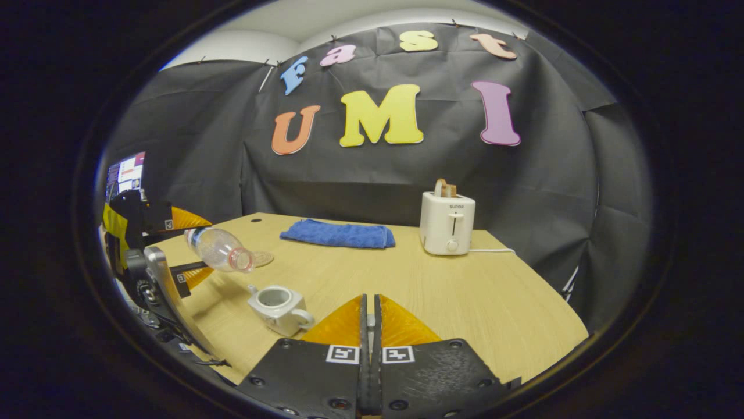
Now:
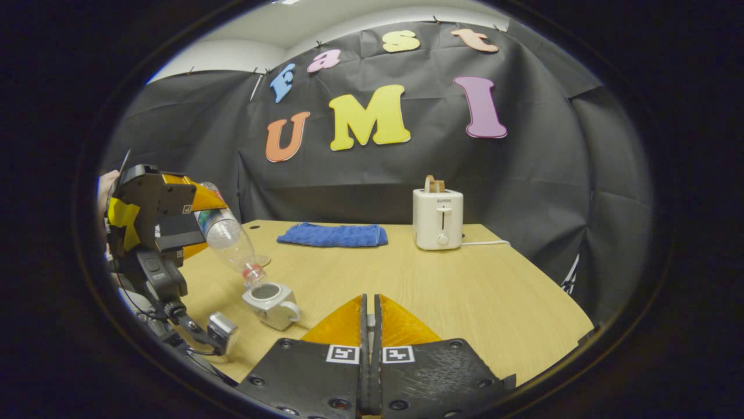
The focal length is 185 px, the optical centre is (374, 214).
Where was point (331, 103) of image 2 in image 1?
[343, 99]
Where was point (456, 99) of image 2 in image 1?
[472, 104]
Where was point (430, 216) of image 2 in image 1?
[441, 221]
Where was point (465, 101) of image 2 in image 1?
[481, 106]
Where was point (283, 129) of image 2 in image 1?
[291, 122]
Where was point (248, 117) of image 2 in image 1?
[256, 108]
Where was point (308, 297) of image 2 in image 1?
[310, 297]
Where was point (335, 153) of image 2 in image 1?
[344, 150]
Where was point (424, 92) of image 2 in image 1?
[439, 94]
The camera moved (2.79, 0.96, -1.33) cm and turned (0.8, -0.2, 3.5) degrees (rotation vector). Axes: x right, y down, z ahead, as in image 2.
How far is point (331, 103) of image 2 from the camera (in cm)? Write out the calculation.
In image 1: (343, 99)
Lens distortion: too large to triangulate
Estimated depth ≈ 70.1 cm
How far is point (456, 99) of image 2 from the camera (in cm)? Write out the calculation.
In image 1: (472, 104)
Lens distortion: too large to triangulate
Estimated depth ≈ 49.3 cm
